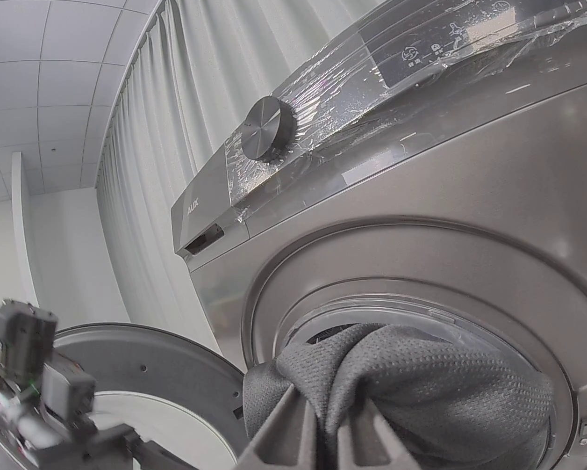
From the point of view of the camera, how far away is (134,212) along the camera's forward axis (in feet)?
7.16

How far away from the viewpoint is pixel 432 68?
0.12m

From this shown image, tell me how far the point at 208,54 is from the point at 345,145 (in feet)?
4.45

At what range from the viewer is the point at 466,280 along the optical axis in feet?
0.46

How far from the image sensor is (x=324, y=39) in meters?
0.74

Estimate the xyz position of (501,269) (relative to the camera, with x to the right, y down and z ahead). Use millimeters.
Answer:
(134, 21, 122)

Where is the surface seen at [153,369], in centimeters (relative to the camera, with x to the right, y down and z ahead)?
(-18.6, 17.0, 26.7)

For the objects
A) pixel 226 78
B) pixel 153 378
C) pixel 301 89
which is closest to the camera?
pixel 301 89

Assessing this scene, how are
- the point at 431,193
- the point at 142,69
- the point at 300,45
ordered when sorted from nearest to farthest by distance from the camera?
the point at 431,193
the point at 300,45
the point at 142,69

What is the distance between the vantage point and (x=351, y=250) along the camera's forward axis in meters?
0.20

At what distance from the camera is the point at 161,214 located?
1672 millimetres

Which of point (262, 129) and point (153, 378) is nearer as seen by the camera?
point (262, 129)

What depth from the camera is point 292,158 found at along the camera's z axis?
0.20 meters

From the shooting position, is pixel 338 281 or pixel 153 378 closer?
pixel 338 281

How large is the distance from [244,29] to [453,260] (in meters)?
1.28

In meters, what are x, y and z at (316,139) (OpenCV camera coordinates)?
(0.017, -0.074, 0.181)

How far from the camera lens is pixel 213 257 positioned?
33.4 cm

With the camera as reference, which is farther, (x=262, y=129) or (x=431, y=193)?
(x=262, y=129)

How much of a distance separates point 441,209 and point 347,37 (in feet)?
0.50

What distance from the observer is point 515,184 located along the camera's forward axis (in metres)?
0.10

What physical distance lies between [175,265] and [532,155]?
72.57 inches

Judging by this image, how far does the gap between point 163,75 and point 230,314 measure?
1865 mm

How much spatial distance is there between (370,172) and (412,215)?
42 mm
